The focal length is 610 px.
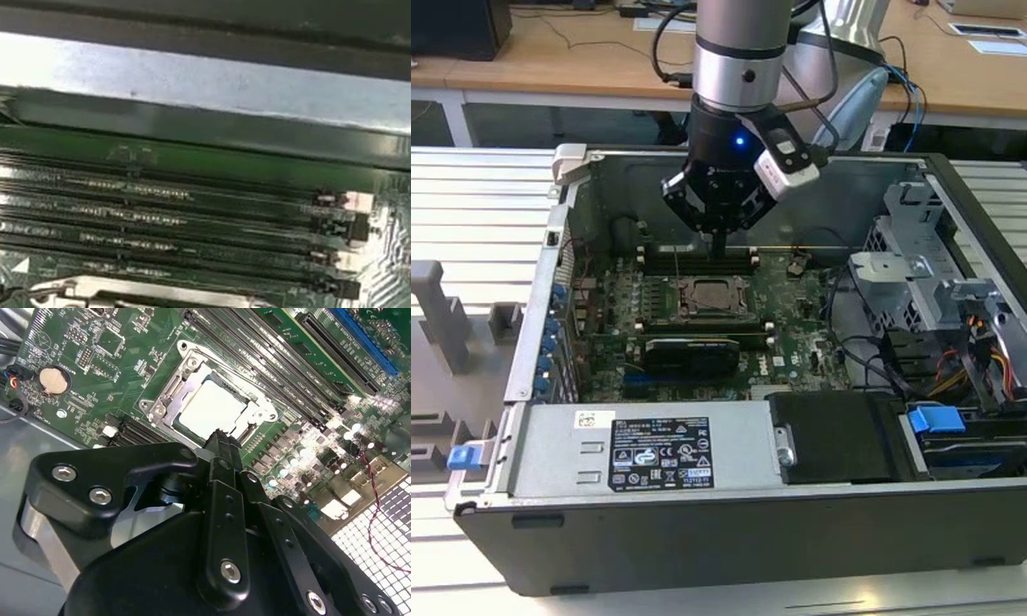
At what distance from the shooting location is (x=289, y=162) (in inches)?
8.98

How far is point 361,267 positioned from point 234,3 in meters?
0.170

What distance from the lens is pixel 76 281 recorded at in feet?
0.715

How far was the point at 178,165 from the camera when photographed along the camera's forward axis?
0.736 feet

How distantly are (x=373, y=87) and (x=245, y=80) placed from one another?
1.6 centimetres

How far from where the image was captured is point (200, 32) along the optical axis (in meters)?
0.078

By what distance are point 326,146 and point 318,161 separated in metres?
0.012

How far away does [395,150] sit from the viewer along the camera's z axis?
0.214 m

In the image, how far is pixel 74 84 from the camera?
7.6 cm

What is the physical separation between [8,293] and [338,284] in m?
0.121

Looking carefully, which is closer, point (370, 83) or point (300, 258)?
point (370, 83)

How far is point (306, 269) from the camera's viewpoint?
225mm

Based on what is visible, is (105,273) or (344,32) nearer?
(344,32)

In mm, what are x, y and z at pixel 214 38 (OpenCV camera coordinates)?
(1, -14, 78)

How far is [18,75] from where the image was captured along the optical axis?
0.076 metres

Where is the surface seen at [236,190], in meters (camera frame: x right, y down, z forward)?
(0.011, 0.013, 0.225)

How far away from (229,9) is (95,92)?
1.9 centimetres

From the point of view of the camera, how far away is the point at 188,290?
22.1 cm

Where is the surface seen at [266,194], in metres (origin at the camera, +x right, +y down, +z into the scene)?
(0.022, 0.015, 0.226)

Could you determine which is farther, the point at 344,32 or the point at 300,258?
the point at 300,258
